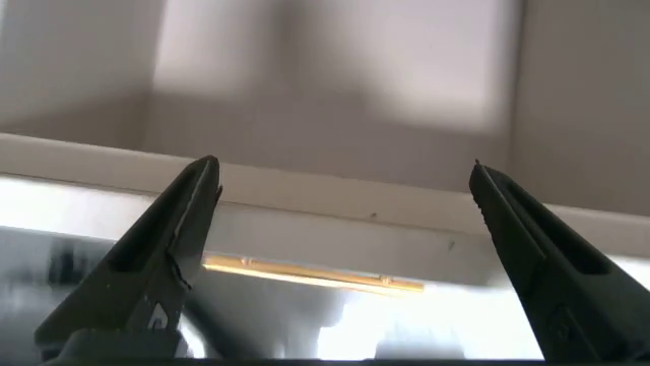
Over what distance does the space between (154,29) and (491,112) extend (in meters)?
0.30

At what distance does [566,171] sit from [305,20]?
237 mm

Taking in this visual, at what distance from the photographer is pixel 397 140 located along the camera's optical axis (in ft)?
0.95

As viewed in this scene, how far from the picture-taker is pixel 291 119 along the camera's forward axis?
0.29m

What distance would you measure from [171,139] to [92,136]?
64mm

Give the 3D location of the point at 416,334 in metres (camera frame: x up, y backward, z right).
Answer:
(-0.128, -0.277, 0.079)

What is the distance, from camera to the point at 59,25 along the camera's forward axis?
0.663ft

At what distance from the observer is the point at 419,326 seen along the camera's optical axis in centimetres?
27.7

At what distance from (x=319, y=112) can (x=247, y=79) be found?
7.0 centimetres

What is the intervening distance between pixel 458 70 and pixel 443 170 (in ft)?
0.29

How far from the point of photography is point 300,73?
290mm

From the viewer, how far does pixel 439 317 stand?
0.911 feet

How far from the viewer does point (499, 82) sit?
286 mm

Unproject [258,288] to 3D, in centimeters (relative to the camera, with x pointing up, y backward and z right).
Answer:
(-8.8, -27.9, -5.5)

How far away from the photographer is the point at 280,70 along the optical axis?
29.0 cm

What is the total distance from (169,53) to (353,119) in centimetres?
17.4

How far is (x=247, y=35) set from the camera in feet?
0.95

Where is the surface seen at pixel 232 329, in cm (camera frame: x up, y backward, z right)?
(-12.3, -27.7, -7.7)
